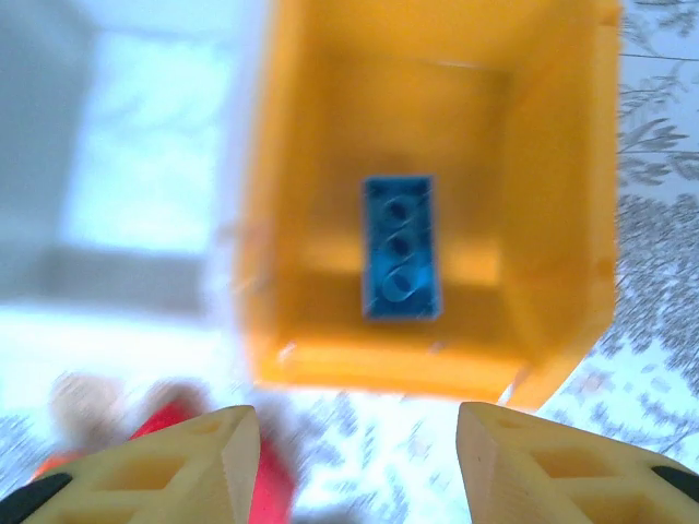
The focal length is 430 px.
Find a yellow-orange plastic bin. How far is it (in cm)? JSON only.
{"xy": [482, 95], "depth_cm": 22.2}
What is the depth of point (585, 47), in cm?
14.6
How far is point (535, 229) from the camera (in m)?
0.176
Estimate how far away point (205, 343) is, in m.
0.208
